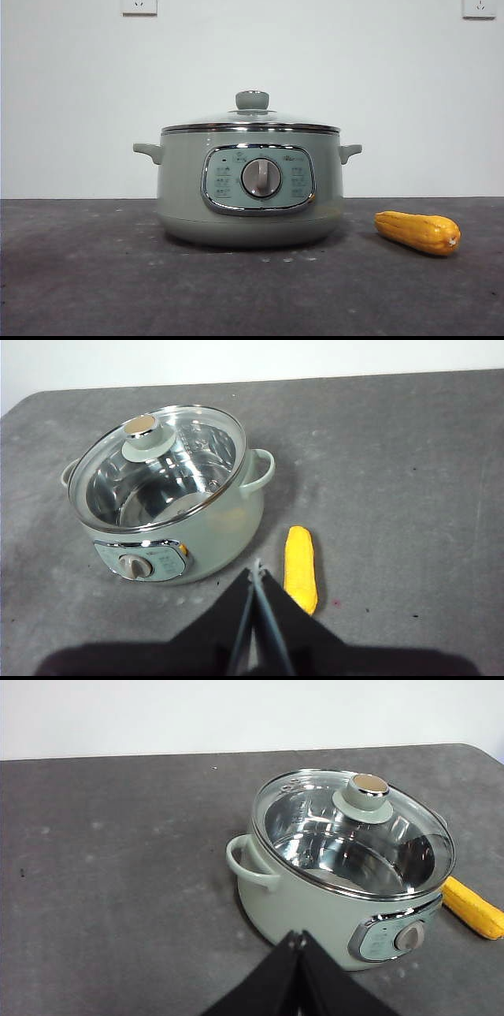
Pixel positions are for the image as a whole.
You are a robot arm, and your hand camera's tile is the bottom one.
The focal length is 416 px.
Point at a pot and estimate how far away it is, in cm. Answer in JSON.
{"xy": [341, 870], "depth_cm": 59.5}
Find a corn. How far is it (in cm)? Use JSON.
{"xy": [474, 908], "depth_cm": 57.2}
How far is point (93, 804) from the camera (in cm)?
63.5
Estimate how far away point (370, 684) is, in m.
0.89
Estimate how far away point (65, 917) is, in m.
0.47
